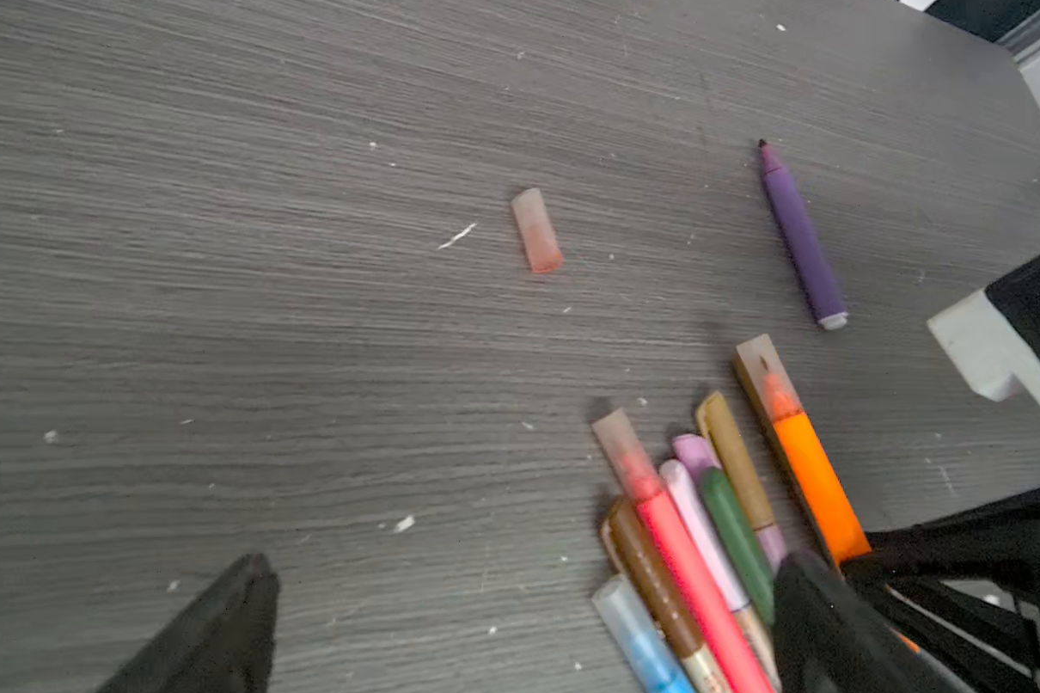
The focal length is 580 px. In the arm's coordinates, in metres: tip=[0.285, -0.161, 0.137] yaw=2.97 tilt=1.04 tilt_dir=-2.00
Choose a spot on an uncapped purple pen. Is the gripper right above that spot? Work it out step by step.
Uncapped purple pen: pixel (799, 234)
Spot straight below the gripper: (365, 607)
Error right in the image ≈ 0.238 m
Error up in the image ≈ 0.185 m
Image right, in the arm's axes = (cos(yaw), sin(yaw)) = (cos(2.97), sin(2.97)) = (-0.985, 0.171)
Image up, in the arm's axes = (-sin(yaw), cos(yaw)) = (-0.171, -0.985)
Move = error right · image right + error up · image up = 0.238 · (-0.985, 0.171) + 0.185 · (-0.171, -0.985) = (-0.266, -0.142) m
New position = tip + move = (0.285, -0.161) + (-0.266, -0.142) = (0.019, -0.303) m
Distance to move = √((-0.266)² + (-0.142)²) = 0.302 m
Lined up (within 0.02 m)? 0.302 ≥ 0.02, so no
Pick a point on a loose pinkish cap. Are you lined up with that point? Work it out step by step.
Loose pinkish cap: pixel (537, 231)
Spot straight below the gripper: (365, 607)
Error right in the image ≈ 0.060 m
Error up in the image ≈ 0.145 m
Image right, in the arm's axes = (cos(yaw), sin(yaw)) = (cos(2.97), sin(2.97)) = (-0.985, 0.171)
Image up, in the arm's axes = (-sin(yaw), cos(yaw)) = (-0.171, -0.985)
Move = error right · image right + error up · image up = 0.060 · (-0.985, 0.171) + 0.145 · (-0.171, -0.985) = (-0.084, -0.133) m
New position = tip + move = (0.285, -0.161) + (-0.084, -0.133) = (0.201, -0.294) m
Distance to move = √((-0.084)² + (-0.133)²) = 0.157 m
Lined up (within 0.02 m)? 0.157 ≥ 0.02, so no
